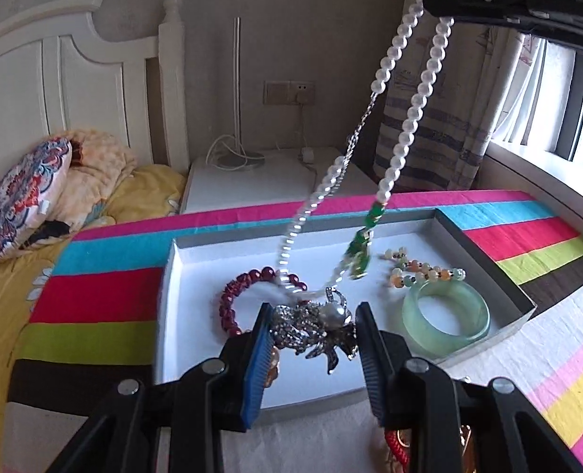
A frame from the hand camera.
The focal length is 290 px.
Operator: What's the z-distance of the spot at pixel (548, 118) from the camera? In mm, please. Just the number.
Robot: 566
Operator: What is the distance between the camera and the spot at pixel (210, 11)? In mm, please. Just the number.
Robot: 686
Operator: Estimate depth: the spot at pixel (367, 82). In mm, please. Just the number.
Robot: 934
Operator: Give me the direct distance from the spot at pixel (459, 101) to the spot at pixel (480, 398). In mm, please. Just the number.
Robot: 806
